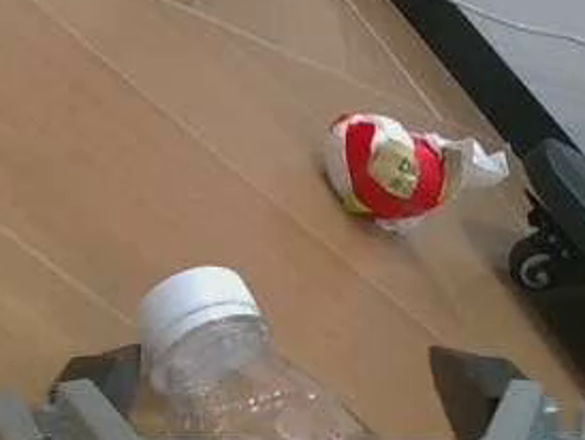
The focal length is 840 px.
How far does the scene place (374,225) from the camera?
463 mm

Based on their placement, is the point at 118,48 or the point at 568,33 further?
the point at 568,33

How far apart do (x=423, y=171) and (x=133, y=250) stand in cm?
20.7

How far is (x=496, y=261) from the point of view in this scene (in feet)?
1.98

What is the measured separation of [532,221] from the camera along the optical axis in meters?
0.60

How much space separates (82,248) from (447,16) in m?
0.88

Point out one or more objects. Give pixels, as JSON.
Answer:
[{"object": "small clear plastic bottle", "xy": [225, 362]}]

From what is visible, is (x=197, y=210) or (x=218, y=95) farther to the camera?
(x=218, y=95)

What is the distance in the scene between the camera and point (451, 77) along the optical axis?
3.405ft

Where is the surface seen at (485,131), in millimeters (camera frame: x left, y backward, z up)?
(-218, -957, 101)

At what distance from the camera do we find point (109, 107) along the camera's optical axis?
321 millimetres

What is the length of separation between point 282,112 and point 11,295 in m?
0.28

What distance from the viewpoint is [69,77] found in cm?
31.1

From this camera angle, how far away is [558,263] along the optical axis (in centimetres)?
58.9

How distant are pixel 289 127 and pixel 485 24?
2.109ft

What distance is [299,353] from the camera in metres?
0.31

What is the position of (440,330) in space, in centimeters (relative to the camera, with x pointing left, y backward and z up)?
(-7.5, -43.3, -5.6)

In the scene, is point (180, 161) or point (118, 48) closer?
point (180, 161)
